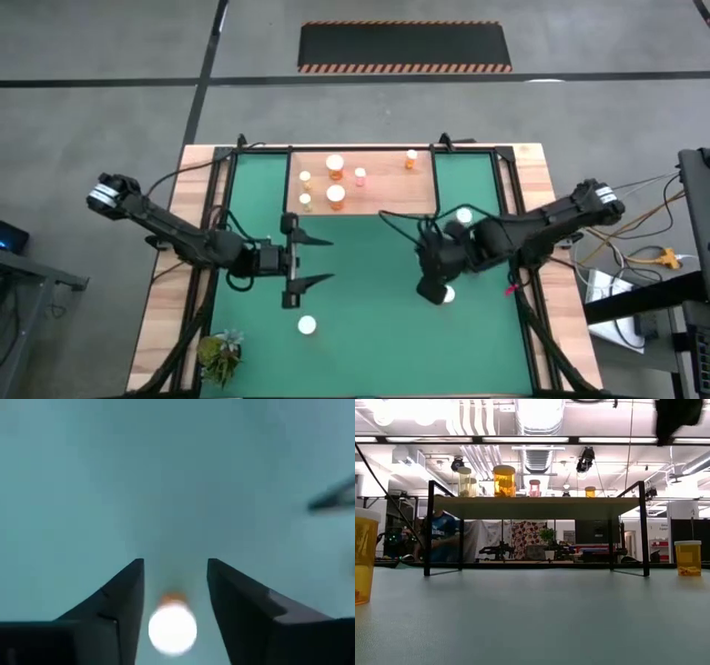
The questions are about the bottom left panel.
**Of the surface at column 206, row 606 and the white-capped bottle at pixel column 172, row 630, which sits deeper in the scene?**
The surface at column 206, row 606.

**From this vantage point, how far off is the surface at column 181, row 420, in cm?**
28.8 cm.

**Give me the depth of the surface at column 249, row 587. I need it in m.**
0.078 m.

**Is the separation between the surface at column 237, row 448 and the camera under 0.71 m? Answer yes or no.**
Yes.

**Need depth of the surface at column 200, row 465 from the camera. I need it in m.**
0.290 m.

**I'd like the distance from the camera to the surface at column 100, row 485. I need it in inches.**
11.3 in.

